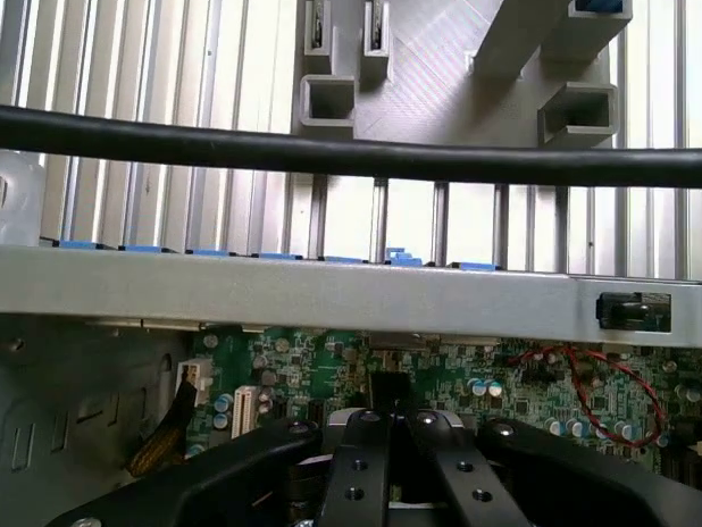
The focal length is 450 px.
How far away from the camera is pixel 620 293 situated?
0.113 metres

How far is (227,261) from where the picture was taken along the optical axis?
112 millimetres

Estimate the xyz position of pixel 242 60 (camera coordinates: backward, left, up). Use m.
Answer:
(-0.298, 0.072, 0.135)

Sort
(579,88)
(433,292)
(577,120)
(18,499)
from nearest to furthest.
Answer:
1. (433,292)
2. (18,499)
3. (579,88)
4. (577,120)

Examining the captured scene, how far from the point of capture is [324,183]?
0.957 ft

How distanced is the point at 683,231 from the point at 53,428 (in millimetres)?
359

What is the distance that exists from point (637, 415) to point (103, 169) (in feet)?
1.186

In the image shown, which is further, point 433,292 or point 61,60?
point 61,60

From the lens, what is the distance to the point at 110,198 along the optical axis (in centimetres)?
28.6

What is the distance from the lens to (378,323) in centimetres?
11.1

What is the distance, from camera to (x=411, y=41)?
0.294 m

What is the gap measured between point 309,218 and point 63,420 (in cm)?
17.3

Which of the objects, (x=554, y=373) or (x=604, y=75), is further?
(x=604, y=75)

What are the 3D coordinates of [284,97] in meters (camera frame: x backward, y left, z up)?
(-0.296, 0.044, 0.110)

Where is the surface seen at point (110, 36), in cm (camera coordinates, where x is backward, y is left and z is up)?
(-29.9, 16.1, 15.1)

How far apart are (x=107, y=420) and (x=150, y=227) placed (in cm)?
13.4

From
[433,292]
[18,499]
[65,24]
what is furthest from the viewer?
[65,24]

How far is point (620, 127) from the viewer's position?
0.298m

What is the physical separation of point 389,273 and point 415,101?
21.0cm

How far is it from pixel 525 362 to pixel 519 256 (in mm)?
69

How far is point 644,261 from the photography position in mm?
288

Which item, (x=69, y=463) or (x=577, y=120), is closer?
(x=69, y=463)

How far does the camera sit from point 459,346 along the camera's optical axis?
0.856ft
